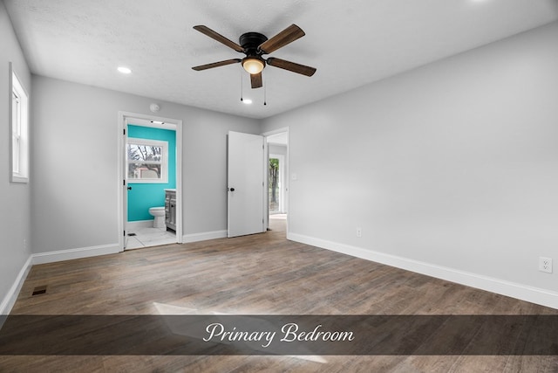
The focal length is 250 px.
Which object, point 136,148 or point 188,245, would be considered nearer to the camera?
point 188,245

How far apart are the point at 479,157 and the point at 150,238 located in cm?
536

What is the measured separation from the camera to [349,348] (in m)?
1.67

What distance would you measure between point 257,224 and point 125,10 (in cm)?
420

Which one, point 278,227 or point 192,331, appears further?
point 278,227

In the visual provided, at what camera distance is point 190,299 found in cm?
236

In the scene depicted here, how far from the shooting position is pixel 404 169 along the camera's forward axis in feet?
10.7

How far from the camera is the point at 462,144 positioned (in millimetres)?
2756

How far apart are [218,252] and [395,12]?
368 cm

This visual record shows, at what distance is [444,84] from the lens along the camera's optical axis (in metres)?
2.89

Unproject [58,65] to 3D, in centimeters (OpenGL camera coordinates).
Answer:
(-268, 147, -306)

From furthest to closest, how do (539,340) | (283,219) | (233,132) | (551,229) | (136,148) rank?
(283,219) > (136,148) > (233,132) > (551,229) > (539,340)

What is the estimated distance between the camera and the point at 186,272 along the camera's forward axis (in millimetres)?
3086

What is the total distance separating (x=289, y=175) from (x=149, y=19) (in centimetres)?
326

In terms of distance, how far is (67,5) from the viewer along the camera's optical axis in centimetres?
202

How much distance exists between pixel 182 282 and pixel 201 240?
2.01m

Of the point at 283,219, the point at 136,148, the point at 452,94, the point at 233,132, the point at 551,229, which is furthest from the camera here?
the point at 283,219

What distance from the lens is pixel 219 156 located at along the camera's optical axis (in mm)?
5023

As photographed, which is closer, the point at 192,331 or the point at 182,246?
the point at 192,331

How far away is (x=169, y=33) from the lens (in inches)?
94.7

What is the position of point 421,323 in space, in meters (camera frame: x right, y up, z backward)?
(1.12, -1.08, -1.97)

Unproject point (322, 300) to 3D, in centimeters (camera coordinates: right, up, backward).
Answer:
(40, -106, -234)

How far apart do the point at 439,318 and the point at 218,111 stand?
4.63 m
